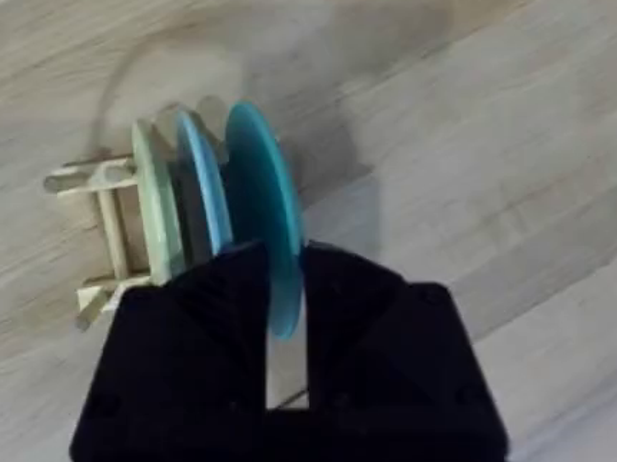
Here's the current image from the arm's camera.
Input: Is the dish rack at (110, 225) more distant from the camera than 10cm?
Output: yes
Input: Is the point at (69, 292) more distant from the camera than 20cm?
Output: yes
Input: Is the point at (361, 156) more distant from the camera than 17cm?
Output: yes
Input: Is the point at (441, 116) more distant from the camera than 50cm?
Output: no
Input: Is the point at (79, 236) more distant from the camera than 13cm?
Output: yes
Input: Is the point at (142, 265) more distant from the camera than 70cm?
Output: no
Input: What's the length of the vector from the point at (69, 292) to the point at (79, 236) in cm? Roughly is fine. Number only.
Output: 3
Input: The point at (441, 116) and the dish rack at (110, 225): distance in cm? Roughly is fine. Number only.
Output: 21
